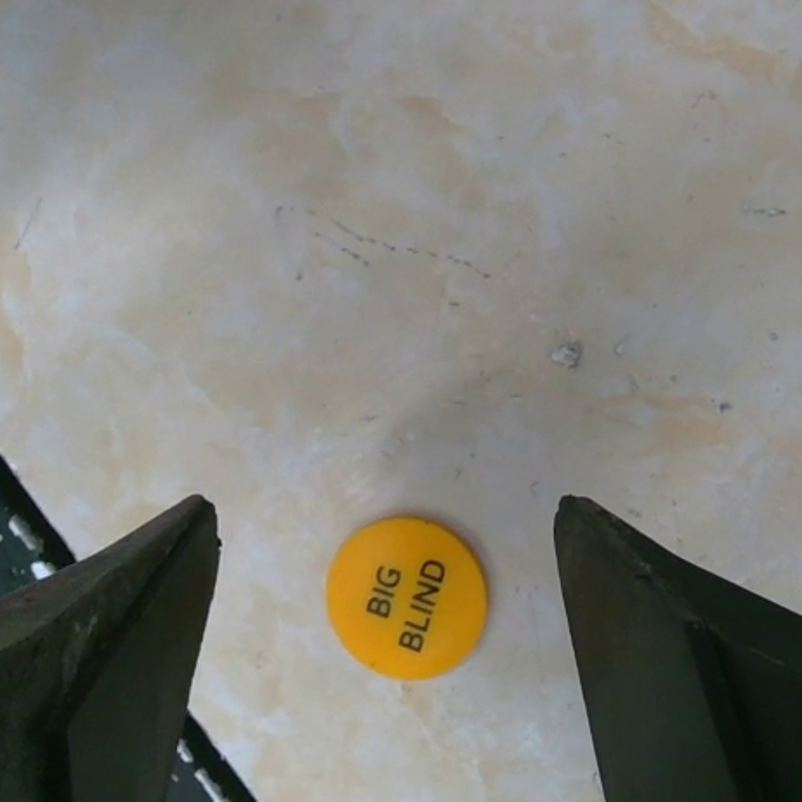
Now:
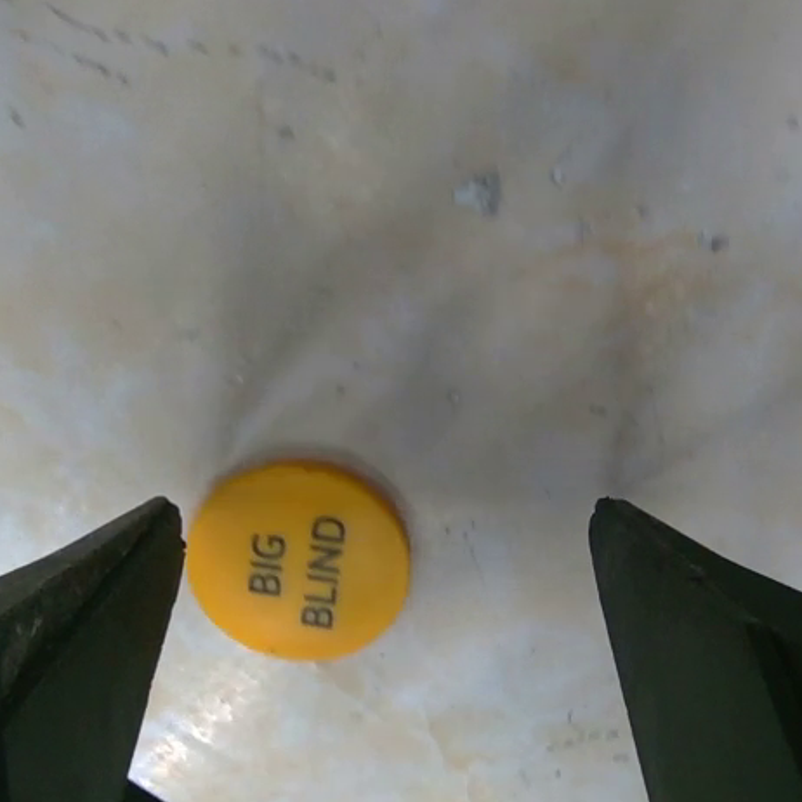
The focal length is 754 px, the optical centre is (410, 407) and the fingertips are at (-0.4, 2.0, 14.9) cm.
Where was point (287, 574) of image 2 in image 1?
[396, 601]
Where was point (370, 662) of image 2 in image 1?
[442, 691]
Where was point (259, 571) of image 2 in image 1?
[377, 596]
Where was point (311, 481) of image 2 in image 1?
[426, 531]
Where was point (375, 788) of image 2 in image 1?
out of view
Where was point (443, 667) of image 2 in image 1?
[497, 707]
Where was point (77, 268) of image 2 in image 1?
[308, 367]
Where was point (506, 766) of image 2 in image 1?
out of view
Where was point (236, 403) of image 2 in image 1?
[387, 470]
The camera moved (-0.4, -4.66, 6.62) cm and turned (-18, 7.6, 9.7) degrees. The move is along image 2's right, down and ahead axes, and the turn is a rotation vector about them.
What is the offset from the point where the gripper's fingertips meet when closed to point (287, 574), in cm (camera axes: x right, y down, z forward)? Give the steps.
In image 1: (396, 601)
Lens distortion: small
Corrected for the turn = (396, 601) rotated by (18, -7.6, -9.7) degrees = (309, 369)
Parallax in y = 369 − 574 = -205 px
Pixels from centre = 369 − 407 = -38 px
Depth = (focal length × move down − pixels from centre × move ahead) / parallax = (754 × (-4.66) − (-38) × 6.62) / (-205) = (-3513.64 − (-251.56)) / (-205) = -3262.08 / (-205) = 15.9 cm
Right of the camera = (x − centre x) × depth / focal length = (287 − 410) × 15.9 / 754 = -2.6 cm
Down from the camera = (y − centre y) × depth / focal length = (574 − 407) × 15.9 / 754 = 3.5 cm
From the fingertips = (right, down, depth) − fingertips = (-2.6, 3.5, 15.9) − (-0.4, 2.0, 14.9) = (-2.2, 1.5, 1.0) cm
Between the fingers? maybe
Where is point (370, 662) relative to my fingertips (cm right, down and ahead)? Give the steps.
In image 1: (442, 691)
Lens distortion: small
Corrected for the turn = (442, 691) rotated by (18, -7.6, -9.7) degrees = (368, 442)
Parallax in y = 442 − 662 = -220 px
Pixels from centre = 442 − 407 = 35 px
Depth = (focal length × move down − pixels from centre × move ahead) / parallax = (754 × (-4.66) − 35 × 6.62) / (-220) = (-3513.64 − 231.7) / (-220) = -3745.34 / (-220) = 17.0 cm
Right of the camera = (x − centre x) × depth / focal length = (370 − 410) × 17.0 / 754 = -0.9 cm
Down from the camera = (y − centre y) × depth / focal length = (662 − 407) × 17.0 / 754 = 5.7 cm
From the fingertips = (right, down, depth) − fingertips = (-0.9, 5.7, 17.0) − (-0.4, 2.0, 14.9) = (-0.5, 3.7, 2.1) cm
Between the fingers? no
